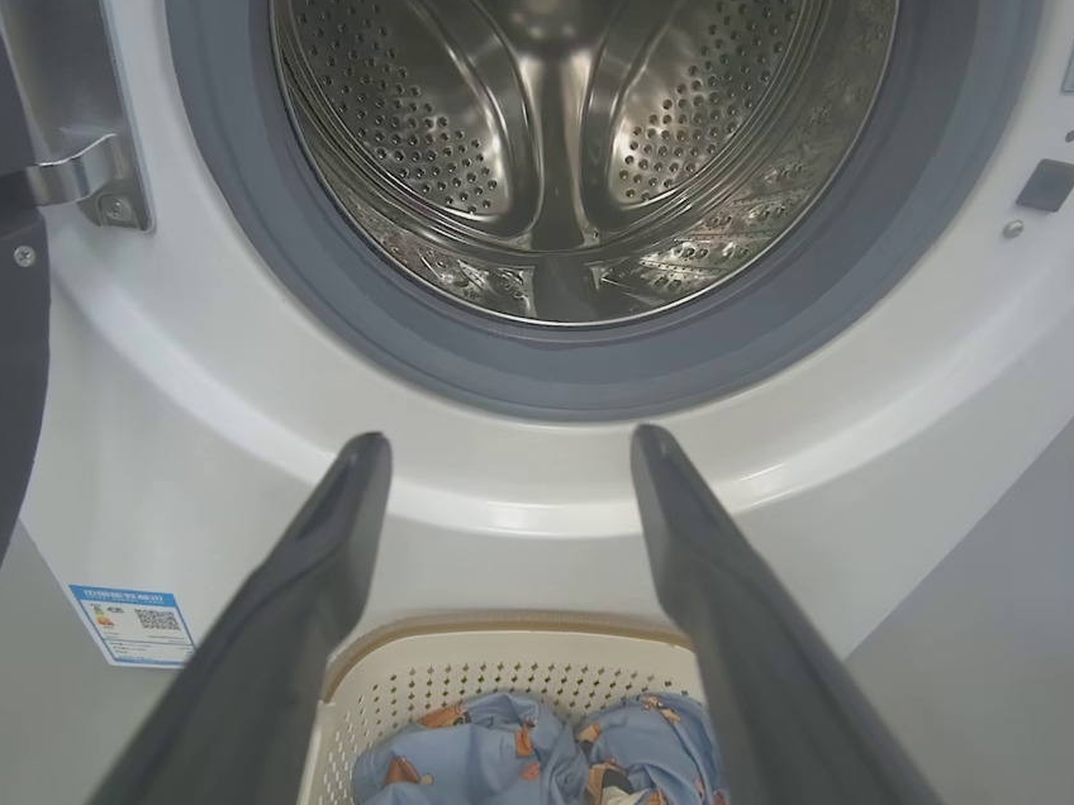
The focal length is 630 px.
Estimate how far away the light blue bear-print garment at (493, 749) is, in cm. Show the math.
Actual span ≈ 13.9 cm
Edge pixels: (370, 749), (578, 749)
Span in the image = 578 - 370 = 208 px
Depth = focal length * actual span / span in the image = 630 * 13.9 / 208 = 42.1 cm
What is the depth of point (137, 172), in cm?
23.9
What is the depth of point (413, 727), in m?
0.430
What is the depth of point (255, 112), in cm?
23.0
